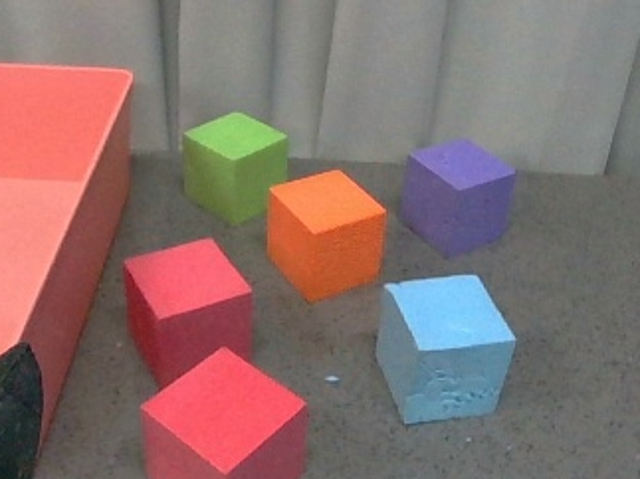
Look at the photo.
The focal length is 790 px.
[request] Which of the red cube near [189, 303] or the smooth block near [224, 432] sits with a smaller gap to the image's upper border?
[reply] the red cube
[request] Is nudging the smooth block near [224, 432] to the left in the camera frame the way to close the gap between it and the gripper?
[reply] no
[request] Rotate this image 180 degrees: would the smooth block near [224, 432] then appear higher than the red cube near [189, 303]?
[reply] yes
